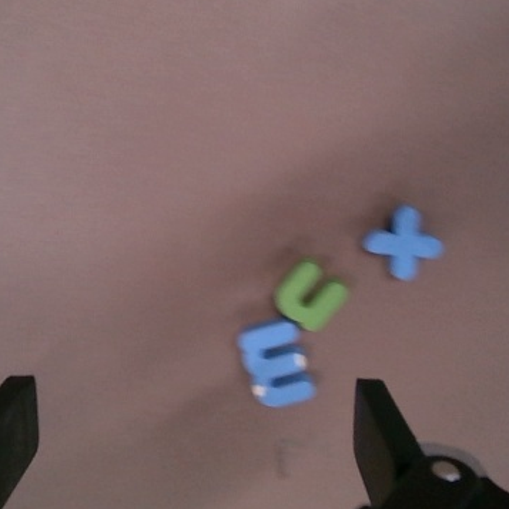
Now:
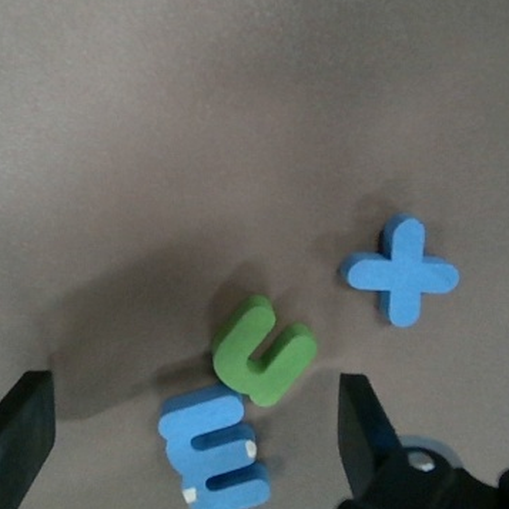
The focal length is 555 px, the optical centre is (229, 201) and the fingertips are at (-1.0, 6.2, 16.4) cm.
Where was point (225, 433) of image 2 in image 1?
[284, 348]
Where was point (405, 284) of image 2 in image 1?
[405, 251]
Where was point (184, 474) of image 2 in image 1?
[255, 374]
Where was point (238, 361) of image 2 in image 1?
[293, 300]
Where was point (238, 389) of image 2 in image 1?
[293, 318]
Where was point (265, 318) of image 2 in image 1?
[312, 272]
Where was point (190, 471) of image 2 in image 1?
[259, 373]
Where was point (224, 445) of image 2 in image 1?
[283, 356]
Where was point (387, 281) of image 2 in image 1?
[393, 248]
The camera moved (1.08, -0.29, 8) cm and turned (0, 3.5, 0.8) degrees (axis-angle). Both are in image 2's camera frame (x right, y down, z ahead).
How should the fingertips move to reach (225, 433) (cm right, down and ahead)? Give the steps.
Match in image 1: (284, 348)
Lens distortion: small
With the camera's turn undone = (284, 348) rotated by (0, -3.5, -0.8) degrees = (252, 347)
Shift in y = 347 − 433 = -86 px
Pixels from centre = 347 − 201 = 146 px
Depth = (focal length × move down − pixels from centre × move ahead) / shift = (555 × (-0.29) − 146 × 8) / (-86) = (-160.95 − 1168) / (-86) = -1328.95 / (-86) = 15.5 cm
Right of the camera = (x − centre x) × depth / focal length = (225 − 229) × 15.5 / 555 = -0.1 cm
Down from the camera = (y − centre y) × depth / focal length = (433 − 201) × 15.5 / 555 = 6.5 cm
From the fingertips = (right, down, depth) − fingertips = (-0.1, 6.5, 15.5) − (-1.0, 6.2, 16.4) = (0.9, 0.3, -0.9) cm
Between the fingers? yes
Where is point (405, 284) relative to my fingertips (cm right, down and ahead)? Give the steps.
Match in image 1: (405, 251)
Lens distortion: small
With the camera's turn undone = (405, 251) rotated by (0, -3.5, -0.8) degrees = (369, 248)
Shift in x = 369 − 405 = -36 px
Pixels from centre = 369 − 229 = 140 px
Depth = (focal length × move right − pixels from centre × move ahead) / shift = (555 × 1.08 − 140 × 8) / (-36) = (599.4 − 1120) / (-36) = -520.6 / (-36) = 14.5 cm
Right of the camera = (x − centre x) × depth / focal length = (405 − 229) × 14.5 / 555 = 4.6 cm
Down from the camera = (y − centre y) × depth / focal length = (284 − 201) × 14.5 / 555 = 2.2 cm
From the fingertips = (right, down, depth) − fingertips = (4.6, 2.2, 14.5) − (-1.0, 6.2, 16.4) = (5.6, -4.0, -1.9) cm
Between the fingers? no
